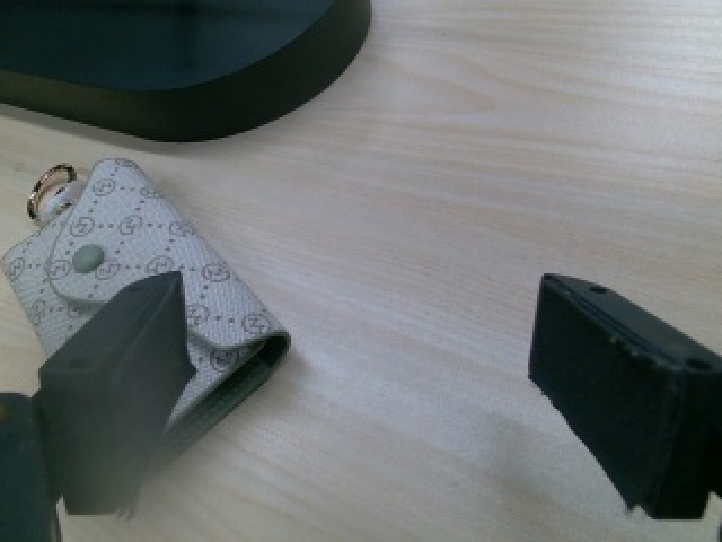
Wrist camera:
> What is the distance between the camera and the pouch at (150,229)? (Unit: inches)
6.2
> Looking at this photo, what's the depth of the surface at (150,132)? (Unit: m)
0.214
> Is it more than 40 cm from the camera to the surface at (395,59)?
nope
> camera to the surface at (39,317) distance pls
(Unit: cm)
15.2
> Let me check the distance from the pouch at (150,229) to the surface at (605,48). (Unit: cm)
19.0
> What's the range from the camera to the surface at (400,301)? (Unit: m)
0.161
